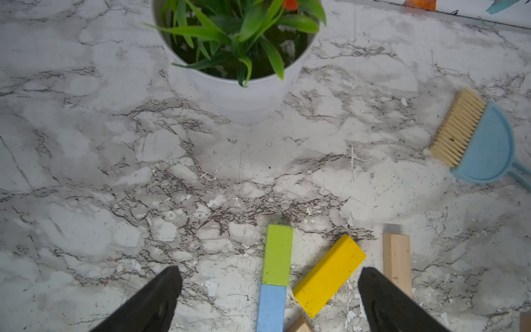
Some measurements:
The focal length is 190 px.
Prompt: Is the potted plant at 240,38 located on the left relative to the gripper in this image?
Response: Yes

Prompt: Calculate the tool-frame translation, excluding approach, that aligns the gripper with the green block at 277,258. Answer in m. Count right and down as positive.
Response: 0.01, 0.09

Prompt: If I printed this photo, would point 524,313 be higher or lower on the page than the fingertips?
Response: Lower

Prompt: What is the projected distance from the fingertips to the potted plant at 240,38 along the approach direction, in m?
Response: 0.05

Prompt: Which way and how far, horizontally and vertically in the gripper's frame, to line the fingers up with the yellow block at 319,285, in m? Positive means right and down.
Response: 0.06, 0.12

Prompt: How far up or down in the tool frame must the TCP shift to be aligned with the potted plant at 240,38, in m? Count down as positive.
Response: -0.10

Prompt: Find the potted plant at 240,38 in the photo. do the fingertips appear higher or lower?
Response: Lower

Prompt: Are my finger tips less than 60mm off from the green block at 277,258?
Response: No

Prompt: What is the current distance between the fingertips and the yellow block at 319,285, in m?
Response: 0.15

